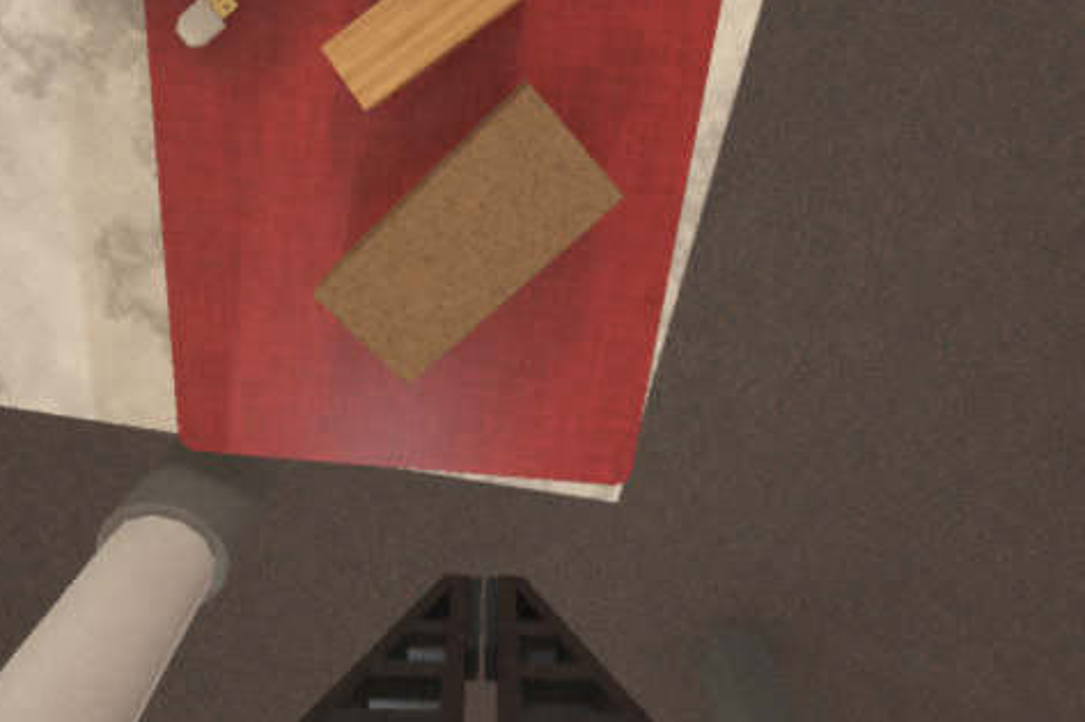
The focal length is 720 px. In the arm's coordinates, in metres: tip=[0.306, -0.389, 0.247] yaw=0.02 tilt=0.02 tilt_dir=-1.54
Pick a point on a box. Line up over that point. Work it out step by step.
Box: at (469, 234)
Going straight down, the gripper lands at: (492, 239)
Offset right in the picture ≈ -0.012 m
Offset up in the picture ≈ 0.002 m
Picture right, in the arm's axes = (cos(yaw), sin(yaw)) = (cos(0.02), sin(0.02)) = (1.000, 0.020)
Picture up, in the arm's axes = (-sin(yaw), cos(yaw)) = (-0.020, 1.000)
Move = offset right * picture right + offset up * picture up = -0.012 * (1.000, 0.020) + 0.002 * (-0.020, 1.000) = (-0.012, 0.002) m
Goal = tip + move = (0.306, -0.389) + (-0.012, 0.002) = (0.294, -0.387) m
Length of the move = sqrt((-0.012)^2 + 0.002^2) = 0.012 m
Already lined up (within 0.02 m)? 0.012 < 0.02, so yes
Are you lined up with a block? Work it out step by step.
Block: at (427, 17)
Going straight down, the gripper lands at: (492, 239)
Offset right in the picture ≈ -0.034 m
Offset up in the picture ≈ 0.099 m
Picture right, in the arm's axes = (cos(yaw), sin(yaw)) = (cos(0.02), sin(0.02)) = (1.000, 0.020)
Picture up, in the arm's axes = (-sin(yaw), cos(yaw)) = (-0.020, 1.000)
Move = offset right * picture right + offset up * picture up = -0.034 * (1.000, 0.020) + 0.099 * (-0.020, 1.000) = (-0.036, 0.098) m
Goal = tip + move = (0.306, -0.389) + (-0.036, 0.098) = (0.270, -0.291) m
Length of the move = sqrt((-0.036)^2 + 0.098^2) = 0.104 m
Lined up (within 0.02 m)? 0.104 >= 0.02, so no
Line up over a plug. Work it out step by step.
Plug: at (207, 17)
Going straight down, the gripper lands at: (492, 239)
Offset right in the picture ≈ -0.153 m
Offset up in the picture ≈ 0.098 m
Picture right, in the arm's axes = (cos(yaw), sin(yaw)) = (cos(0.02), sin(0.02)) = (1.000, 0.020)
Picture up, in the arm's axes = (-sin(yaw), cos(yaw)) = (-0.020, 1.000)
Move = offset right * picture right + offset up * picture up = -0.153 * (1.000, 0.020) + 0.098 * (-0.020, 1.000) = (-0.155, 0.095) m
Goal = tip + move = (0.306, -0.389) + (-0.155, 0.095) = (0.151, -0.294) m
Length of the move = sqrt((-0.155)^2 + 0.095^2) = 0.182 m
Already lined up (within 0.02 m)? 0.182 >= 0.02, so no
